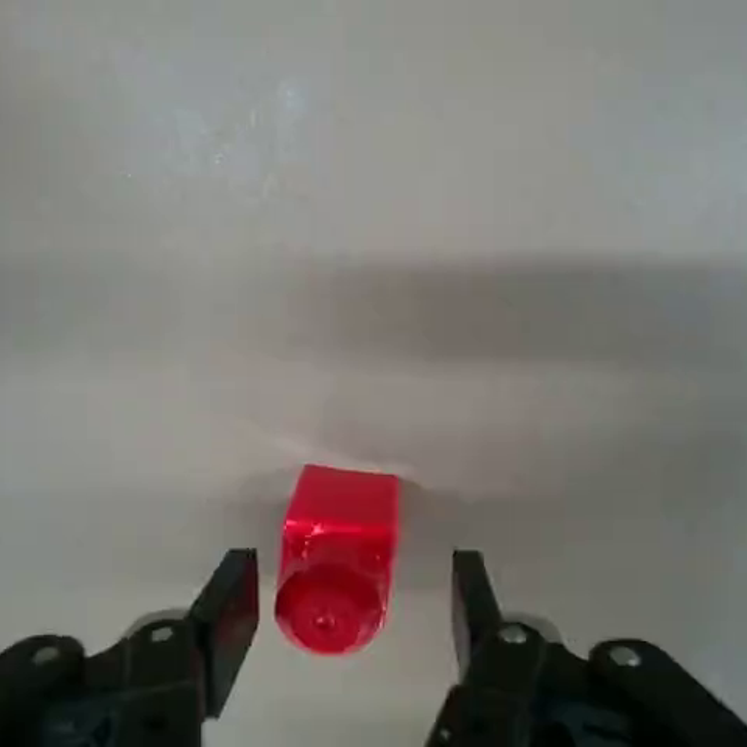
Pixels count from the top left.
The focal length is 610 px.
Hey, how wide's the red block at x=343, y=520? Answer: 2.9cm
